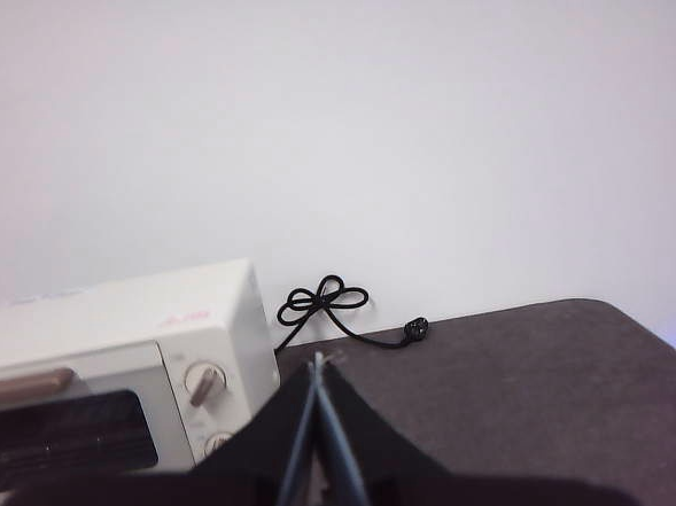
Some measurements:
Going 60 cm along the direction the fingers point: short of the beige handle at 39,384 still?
No.

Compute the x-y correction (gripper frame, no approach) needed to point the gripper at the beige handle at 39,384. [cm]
23.6 cm to the left, 17.5 cm down.

